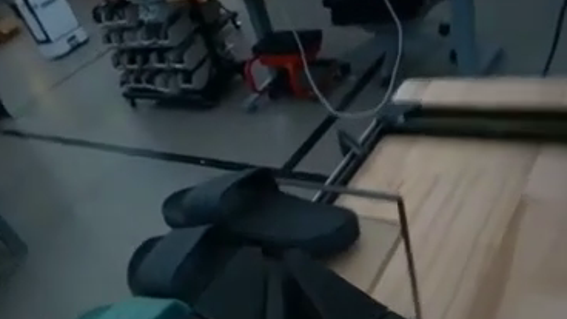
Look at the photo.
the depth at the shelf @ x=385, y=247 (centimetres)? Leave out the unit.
50.0
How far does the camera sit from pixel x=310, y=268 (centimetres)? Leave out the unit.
9.4
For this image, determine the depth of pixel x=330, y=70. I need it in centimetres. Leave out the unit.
305.4
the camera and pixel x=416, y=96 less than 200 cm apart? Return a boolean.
true
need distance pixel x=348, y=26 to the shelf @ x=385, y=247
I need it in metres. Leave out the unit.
2.545
